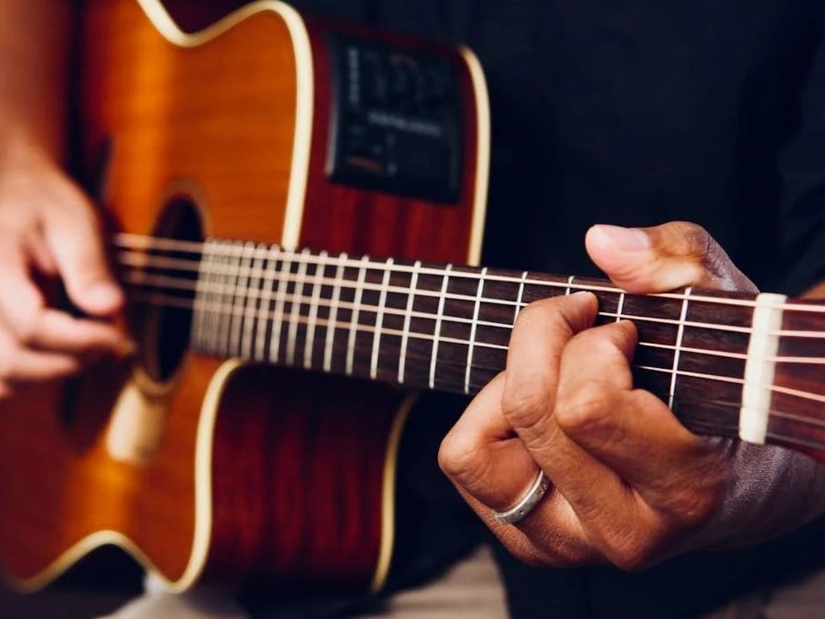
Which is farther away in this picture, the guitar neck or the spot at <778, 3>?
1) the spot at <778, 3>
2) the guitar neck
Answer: 1)
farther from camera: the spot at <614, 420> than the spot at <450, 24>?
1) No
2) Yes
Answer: 1)
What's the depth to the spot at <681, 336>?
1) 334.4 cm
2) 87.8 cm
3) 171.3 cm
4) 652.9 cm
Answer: 2)
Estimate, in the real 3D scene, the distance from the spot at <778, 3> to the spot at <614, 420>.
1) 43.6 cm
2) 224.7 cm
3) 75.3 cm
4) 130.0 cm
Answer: 1)
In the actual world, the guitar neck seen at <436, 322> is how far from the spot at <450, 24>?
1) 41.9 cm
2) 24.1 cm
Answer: 1)
